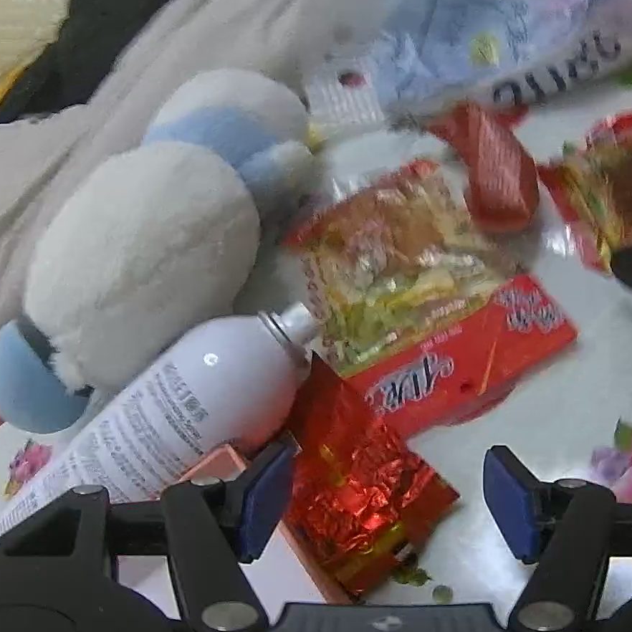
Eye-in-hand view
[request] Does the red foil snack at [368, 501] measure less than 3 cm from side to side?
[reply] Nope.
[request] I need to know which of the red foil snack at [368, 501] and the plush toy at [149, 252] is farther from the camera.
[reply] plush toy
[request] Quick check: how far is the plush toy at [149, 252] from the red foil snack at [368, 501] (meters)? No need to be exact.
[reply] 0.14
